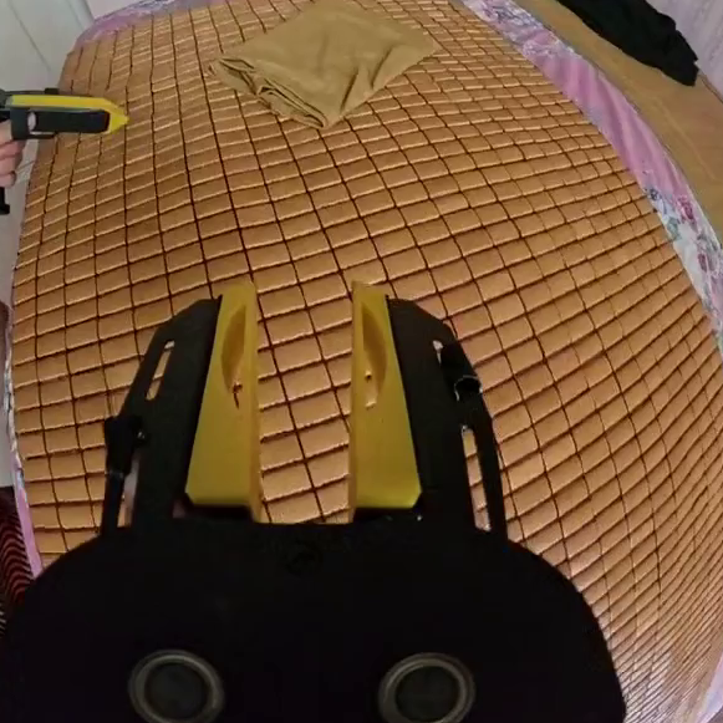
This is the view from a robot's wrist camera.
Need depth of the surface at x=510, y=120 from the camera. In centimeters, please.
35.1
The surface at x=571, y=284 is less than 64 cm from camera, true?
Yep.
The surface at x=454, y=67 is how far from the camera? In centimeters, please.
36.1
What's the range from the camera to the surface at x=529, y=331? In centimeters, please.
29.7
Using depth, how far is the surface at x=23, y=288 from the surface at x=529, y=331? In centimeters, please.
50.2
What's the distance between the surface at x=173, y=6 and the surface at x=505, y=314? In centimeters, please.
76.1
